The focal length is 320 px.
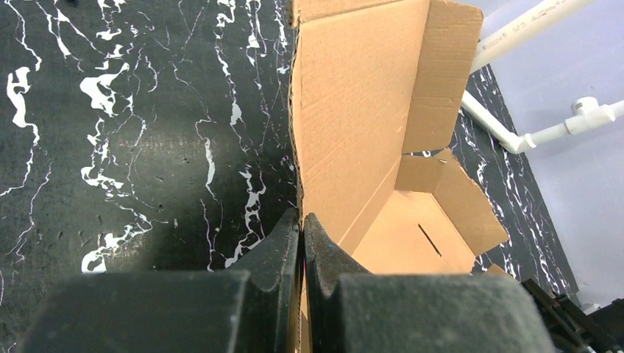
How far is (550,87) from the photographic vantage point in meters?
0.73

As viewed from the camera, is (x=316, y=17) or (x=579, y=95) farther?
(x=579, y=95)

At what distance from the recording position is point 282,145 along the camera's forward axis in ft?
1.20

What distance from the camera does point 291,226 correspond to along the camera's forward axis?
118 millimetres

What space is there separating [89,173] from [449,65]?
34.7 centimetres

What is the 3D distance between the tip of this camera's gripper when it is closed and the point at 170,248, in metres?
0.17

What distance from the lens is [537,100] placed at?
2.463 ft

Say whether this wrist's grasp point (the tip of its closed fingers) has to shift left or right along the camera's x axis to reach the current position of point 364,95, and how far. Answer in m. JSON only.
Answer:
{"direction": "right", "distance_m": 0.043}

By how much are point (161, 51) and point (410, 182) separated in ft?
1.15

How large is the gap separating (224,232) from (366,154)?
14.7 cm

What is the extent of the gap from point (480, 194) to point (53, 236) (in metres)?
0.48

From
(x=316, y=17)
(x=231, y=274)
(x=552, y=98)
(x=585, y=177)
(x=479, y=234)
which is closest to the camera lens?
(x=231, y=274)

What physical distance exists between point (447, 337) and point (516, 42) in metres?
0.38

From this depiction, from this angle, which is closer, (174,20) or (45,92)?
(45,92)

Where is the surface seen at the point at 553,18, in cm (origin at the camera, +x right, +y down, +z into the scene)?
(22.8, -14.8, 28.9)

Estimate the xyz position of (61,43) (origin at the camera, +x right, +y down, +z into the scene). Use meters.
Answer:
(-0.210, -0.117, 0.269)

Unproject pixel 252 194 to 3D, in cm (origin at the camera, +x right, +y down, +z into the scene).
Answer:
(-5.5, 1.5, 32.3)

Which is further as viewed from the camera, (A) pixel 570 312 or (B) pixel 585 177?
(B) pixel 585 177

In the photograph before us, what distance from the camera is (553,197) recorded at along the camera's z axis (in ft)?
2.37

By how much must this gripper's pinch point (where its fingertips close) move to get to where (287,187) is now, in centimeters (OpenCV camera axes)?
(-1.8, -0.9, 19.9)

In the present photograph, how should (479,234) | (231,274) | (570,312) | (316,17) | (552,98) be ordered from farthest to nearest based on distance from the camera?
1. (552,98)
2. (479,234)
3. (570,312)
4. (316,17)
5. (231,274)

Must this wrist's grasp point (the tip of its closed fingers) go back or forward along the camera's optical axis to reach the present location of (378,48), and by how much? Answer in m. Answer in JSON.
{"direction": "forward", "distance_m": 0.069}

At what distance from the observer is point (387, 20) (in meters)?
0.22

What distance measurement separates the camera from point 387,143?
0.32 metres

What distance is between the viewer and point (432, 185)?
0.46 m

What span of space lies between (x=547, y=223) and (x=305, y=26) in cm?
78.1

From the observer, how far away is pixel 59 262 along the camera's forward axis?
0.732ft
